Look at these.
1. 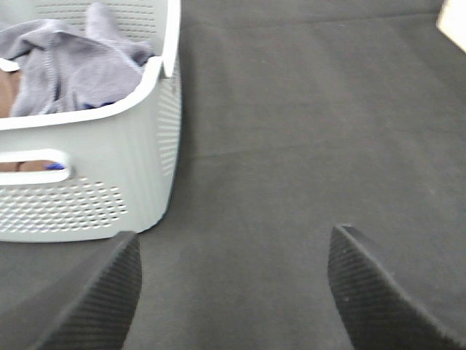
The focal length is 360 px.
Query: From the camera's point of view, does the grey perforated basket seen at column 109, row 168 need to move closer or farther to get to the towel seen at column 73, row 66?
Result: farther
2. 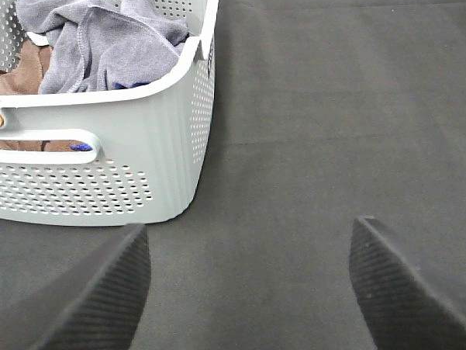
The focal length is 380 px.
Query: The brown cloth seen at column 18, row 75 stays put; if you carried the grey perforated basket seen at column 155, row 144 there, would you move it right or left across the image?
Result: left
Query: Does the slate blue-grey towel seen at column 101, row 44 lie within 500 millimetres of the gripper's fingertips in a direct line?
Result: yes
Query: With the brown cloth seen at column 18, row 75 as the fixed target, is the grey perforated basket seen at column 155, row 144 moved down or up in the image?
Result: up
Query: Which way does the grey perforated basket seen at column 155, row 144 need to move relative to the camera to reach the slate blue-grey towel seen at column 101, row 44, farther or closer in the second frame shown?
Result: farther
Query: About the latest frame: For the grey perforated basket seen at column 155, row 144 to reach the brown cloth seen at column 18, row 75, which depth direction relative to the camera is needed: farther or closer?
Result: farther
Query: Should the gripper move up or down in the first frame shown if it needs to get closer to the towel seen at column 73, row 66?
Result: up
